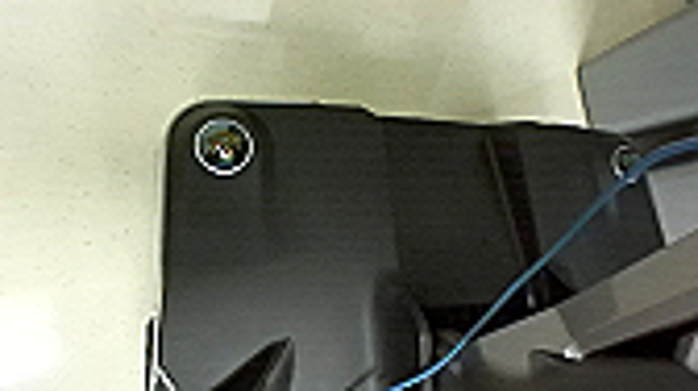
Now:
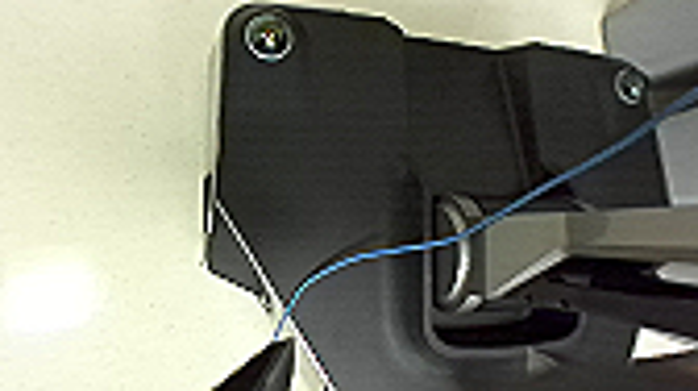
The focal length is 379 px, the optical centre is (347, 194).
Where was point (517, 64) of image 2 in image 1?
[507, 144]
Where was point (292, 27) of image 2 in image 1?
[251, 130]
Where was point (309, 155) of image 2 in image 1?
[278, 291]
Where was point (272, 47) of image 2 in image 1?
[227, 159]
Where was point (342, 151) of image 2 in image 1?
[319, 280]
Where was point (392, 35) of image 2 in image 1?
[370, 125]
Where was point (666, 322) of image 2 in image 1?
out of view
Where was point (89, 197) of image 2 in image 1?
[12, 312]
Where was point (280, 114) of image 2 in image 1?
[240, 240]
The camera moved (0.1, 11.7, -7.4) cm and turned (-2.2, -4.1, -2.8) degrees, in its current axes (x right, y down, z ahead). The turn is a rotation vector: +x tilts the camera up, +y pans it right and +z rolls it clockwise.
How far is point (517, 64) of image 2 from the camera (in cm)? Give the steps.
Match in image 1: (507, 144)
Lens distortion: small
With the camera's turn undone = (507, 144) rotated by (2.2, 4.1, 2.8) degrees = (544, 136)
Parallax in y = 136 − 64 = 72 px
Pixels from centre = 136 − 194 = -58 px
Depth = (focal length × move down − pixels from centre × move ahead) ÷ parallax = (379 × 11.7 − (-58) × (-7.4)) ÷ 72 = (4434.3 − 429.2) ÷ 72 = 4005.1 ÷ 72 = 55.6 cm
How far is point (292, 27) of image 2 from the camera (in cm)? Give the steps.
Match in image 1: (251, 130)
Lens distortion: small
With the camera's turn undone = (251, 130) rotated by (2.2, 4.1, 2.8) degrees = (282, 112)
Parallax in y = 112 − 27 = 85 px
Pixels from centre = 112 − 194 = -82 px
Depth = (focal length × move down − pixels from centre × move ahead) ÷ parallax = (379 × 11.7 − (-82) × (-7.4)) ÷ 85 = (4434.3 − 606.8) ÷ 85 = 3827.5 ÷ 85 = 45.0 cm
